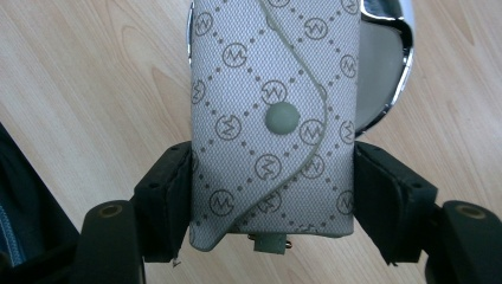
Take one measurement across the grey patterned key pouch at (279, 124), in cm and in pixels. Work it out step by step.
Actual span ≈ 5.4 cm
Edges: (191, 124), (352, 125)
Span in pixels = sqrt((352 - 191)^2 + (125 - 124)^2) = 161 px
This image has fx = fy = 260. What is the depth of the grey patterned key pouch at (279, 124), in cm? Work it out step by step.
Depth = focal length * actual span / span in pixels = 260 * 5.4 / 161 = 8.7 cm
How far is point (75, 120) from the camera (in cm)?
21.8
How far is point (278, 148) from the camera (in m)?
0.083
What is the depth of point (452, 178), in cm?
25.9
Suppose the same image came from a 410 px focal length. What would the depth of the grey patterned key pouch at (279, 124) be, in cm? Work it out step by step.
Depth = focal length * actual span / span in pixels = 410 * 5.4 / 161 = 13.8 cm
